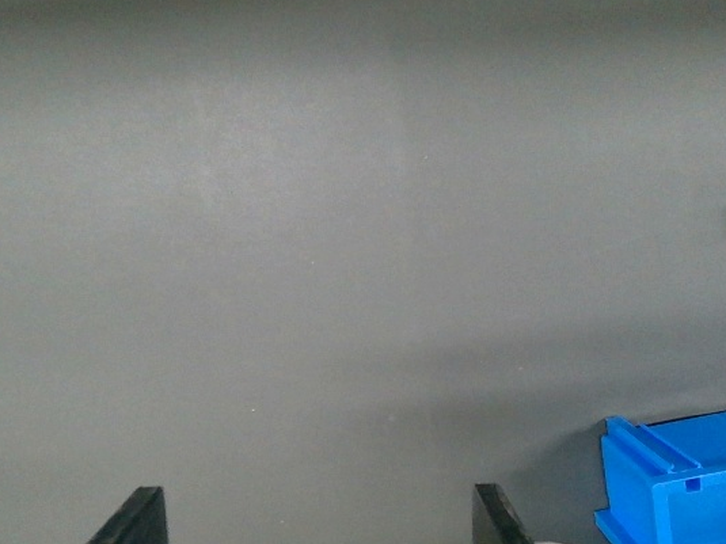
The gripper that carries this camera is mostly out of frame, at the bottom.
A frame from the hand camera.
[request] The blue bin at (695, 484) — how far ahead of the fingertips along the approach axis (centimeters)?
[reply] Roughly 28.5 centimeters
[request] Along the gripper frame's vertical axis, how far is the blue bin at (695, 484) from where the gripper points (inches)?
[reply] Down: 4.2 inches
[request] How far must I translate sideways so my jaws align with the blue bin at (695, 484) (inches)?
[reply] Right: 12.2 inches
